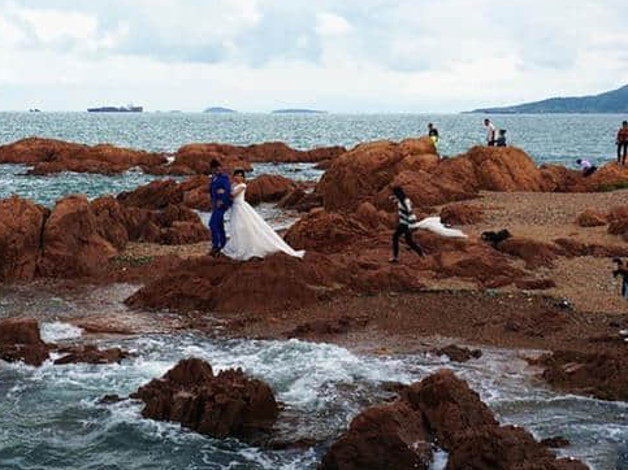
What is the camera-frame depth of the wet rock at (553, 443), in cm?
968.8
